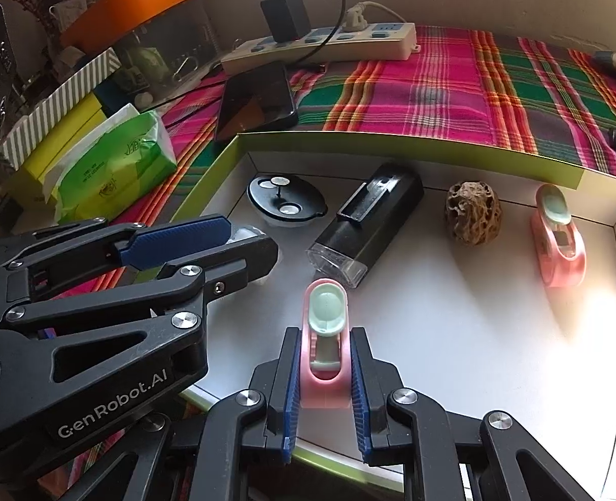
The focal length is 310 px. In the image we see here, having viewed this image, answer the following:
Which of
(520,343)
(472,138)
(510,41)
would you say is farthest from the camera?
(510,41)

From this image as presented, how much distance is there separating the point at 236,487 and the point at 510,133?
24.0 centimetres

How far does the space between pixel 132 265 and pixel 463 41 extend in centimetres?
40.4

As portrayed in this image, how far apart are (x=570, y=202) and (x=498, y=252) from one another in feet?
0.18

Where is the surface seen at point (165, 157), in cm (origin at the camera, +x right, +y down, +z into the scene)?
(-12.4, -8.1, 24.4)

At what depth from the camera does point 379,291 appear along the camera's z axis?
14.0cm

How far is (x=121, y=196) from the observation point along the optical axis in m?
0.24

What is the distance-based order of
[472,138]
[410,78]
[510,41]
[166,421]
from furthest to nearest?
[510,41]
[410,78]
[472,138]
[166,421]

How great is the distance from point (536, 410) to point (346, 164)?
15.9 cm

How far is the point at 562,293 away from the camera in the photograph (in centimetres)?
10.8

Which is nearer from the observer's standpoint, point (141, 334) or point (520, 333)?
point (141, 334)

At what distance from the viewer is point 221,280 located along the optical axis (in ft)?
0.36

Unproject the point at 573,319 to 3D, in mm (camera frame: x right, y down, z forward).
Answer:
(119, 30, 100)

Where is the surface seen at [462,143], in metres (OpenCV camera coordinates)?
(0.073, -0.052, 0.131)

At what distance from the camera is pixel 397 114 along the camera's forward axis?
21.3 cm

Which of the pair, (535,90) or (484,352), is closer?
(484,352)

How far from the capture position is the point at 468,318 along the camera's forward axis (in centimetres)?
12.0

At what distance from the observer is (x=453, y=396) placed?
0.10 meters

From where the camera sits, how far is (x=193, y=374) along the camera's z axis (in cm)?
7.5

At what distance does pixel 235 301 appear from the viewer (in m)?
0.16

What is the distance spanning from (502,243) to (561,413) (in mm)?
87

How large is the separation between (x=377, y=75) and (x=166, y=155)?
0.677 ft

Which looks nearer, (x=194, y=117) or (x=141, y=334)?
(x=141, y=334)
